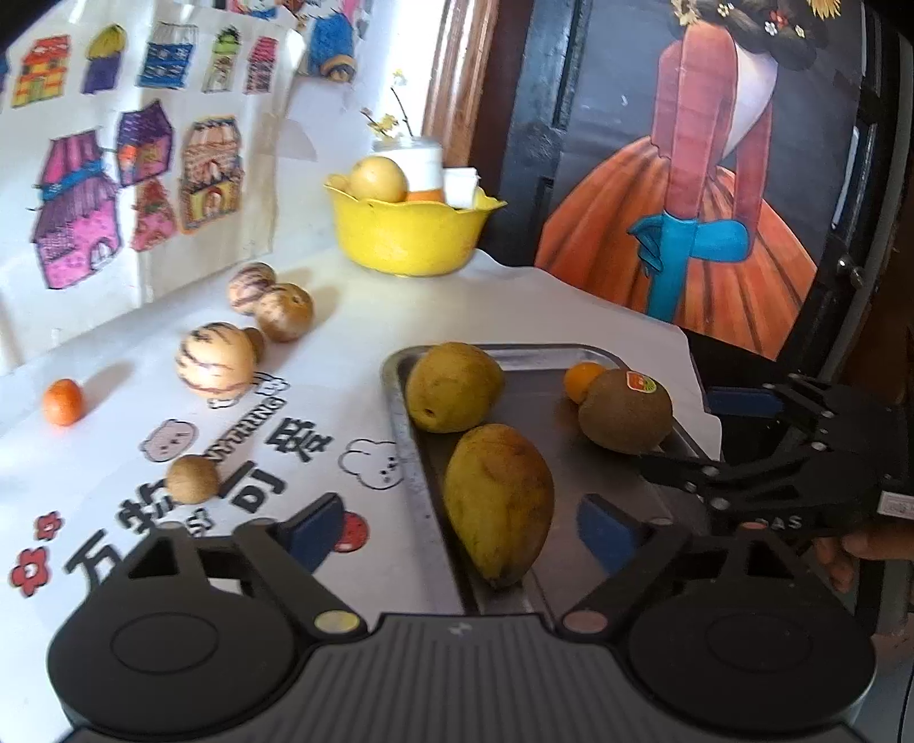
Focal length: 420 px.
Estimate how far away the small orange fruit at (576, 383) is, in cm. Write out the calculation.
Real span ≈ 3.2 cm
Opposite edges: (567, 396), (593, 361)
Span in the image = √((593 − 567)² + (396 − 361)²) = 44 px
Depth = focal length × real span / span in the image = 420 × 3.2 / 44 = 30.5 cm
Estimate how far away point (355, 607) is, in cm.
16.1
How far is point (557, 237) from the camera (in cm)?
75.3
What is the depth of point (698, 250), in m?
0.688
